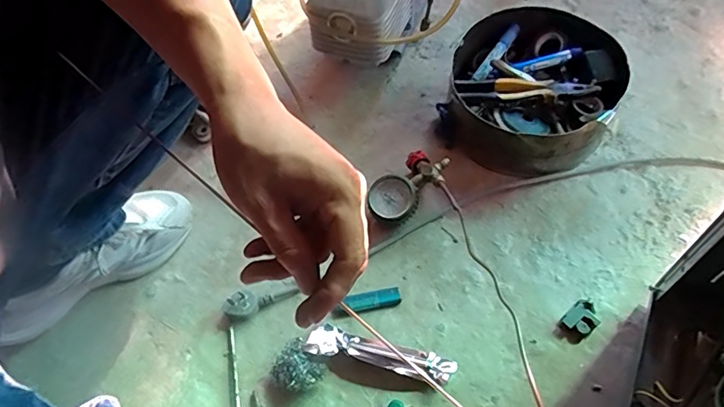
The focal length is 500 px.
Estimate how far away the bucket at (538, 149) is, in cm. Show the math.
Edge pixels: (448, 87), (627, 87)
Actual span ~ 26.3 cm
Span in pixels = 627 - 448 = 179 px
Depth = focal length * actual span / span in pixels = 500 * 26.3 / 179 = 73.5 cm
